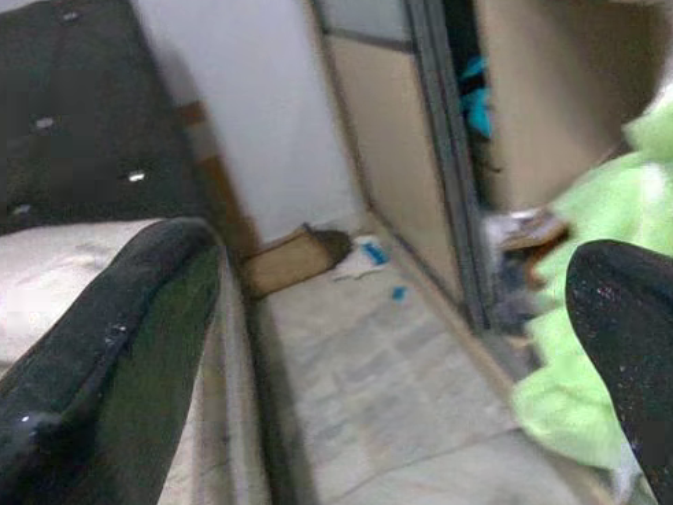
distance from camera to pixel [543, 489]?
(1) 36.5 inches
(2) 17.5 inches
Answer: (1) 36.5 inches
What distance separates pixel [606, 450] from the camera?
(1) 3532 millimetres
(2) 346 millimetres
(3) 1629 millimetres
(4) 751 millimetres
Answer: (4) 751 millimetres
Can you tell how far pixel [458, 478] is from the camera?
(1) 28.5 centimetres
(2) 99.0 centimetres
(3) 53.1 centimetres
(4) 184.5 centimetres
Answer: (2) 99.0 centimetres
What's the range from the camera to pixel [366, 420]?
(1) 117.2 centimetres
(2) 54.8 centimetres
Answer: (1) 117.2 centimetres
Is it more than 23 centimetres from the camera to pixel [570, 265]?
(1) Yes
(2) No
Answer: (2) No
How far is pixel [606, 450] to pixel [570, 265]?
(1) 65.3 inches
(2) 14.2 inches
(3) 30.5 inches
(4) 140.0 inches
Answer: (3) 30.5 inches
